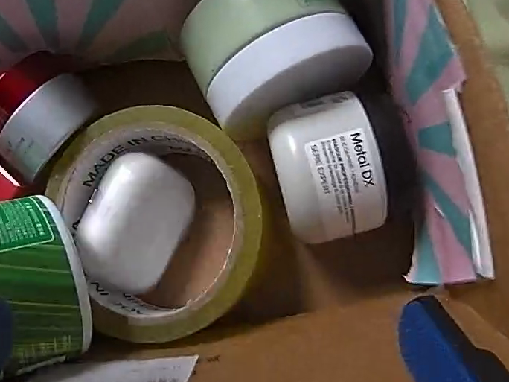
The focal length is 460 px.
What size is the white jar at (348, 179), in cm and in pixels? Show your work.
True size ≈ 5.1 cm
Edge pixels: (326, 96), (362, 232)
Size in pixels = sqrt((362 - 326)^2 + (232 - 96)^2) = 141 px
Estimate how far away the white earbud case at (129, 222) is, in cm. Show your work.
True size ≈ 4.4 cm
Edge pixels: (89, 199), (175, 250)
Size in pixels = sqrt((175 - 89)^2 + (250 - 199)^2) = 100 px
Distance = focal length * true size / size in pixels = 460 * 4.4 / 100 = 20.2 cm
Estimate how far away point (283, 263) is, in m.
0.195
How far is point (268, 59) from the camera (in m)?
0.150
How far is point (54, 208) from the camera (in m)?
0.166
